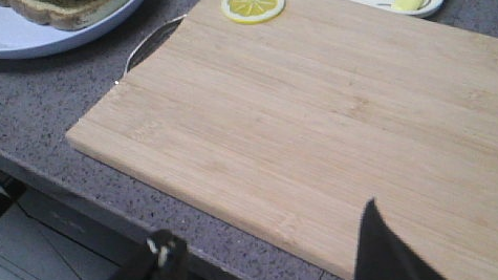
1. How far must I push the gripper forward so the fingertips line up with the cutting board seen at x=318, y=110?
26.6 cm
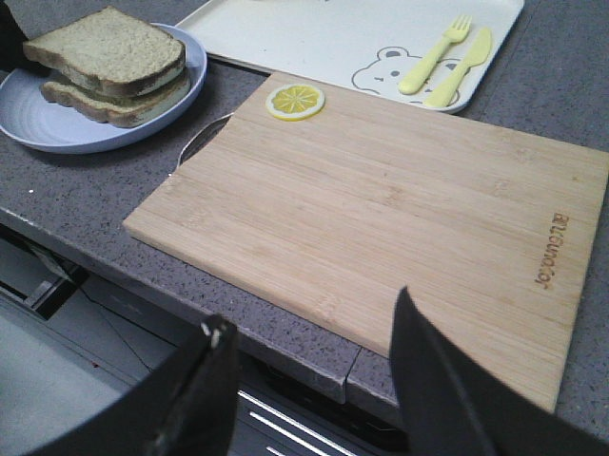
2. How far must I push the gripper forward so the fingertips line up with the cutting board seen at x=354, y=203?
25.8 cm
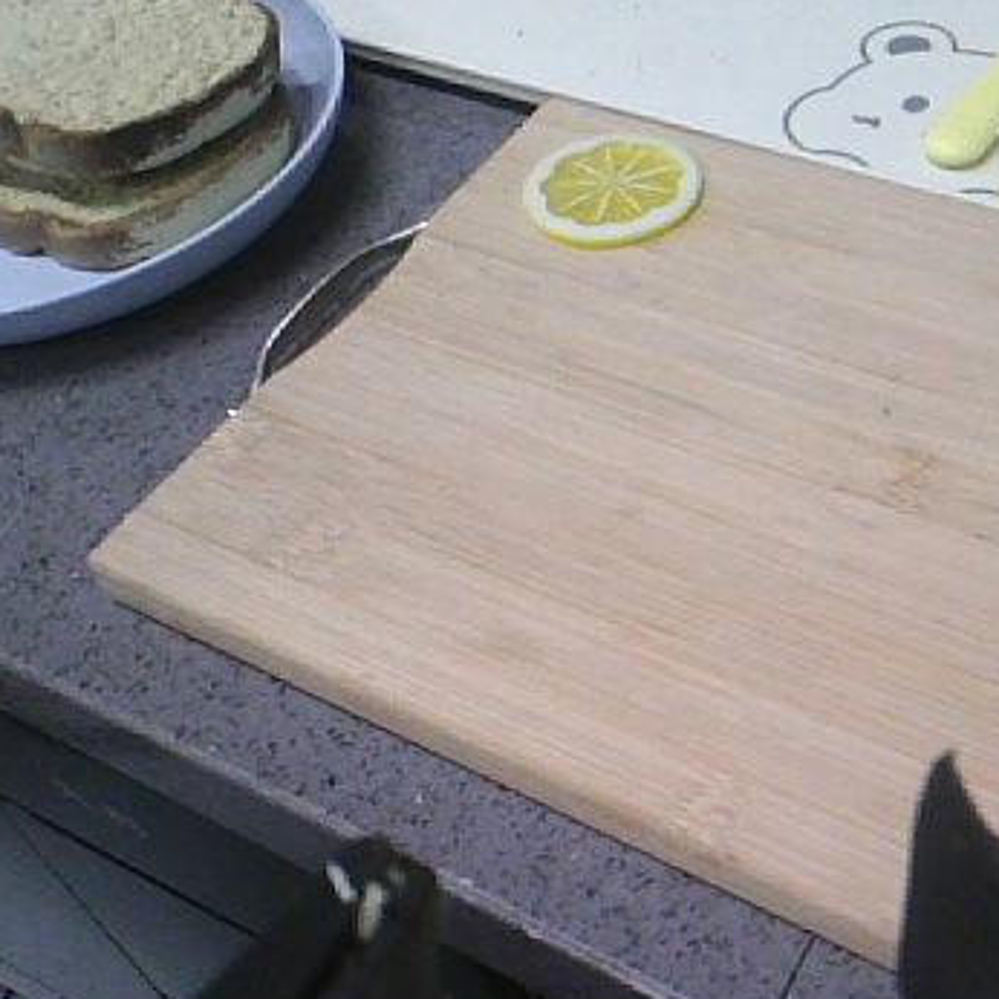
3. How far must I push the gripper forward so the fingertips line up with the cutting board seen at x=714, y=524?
25.2 cm
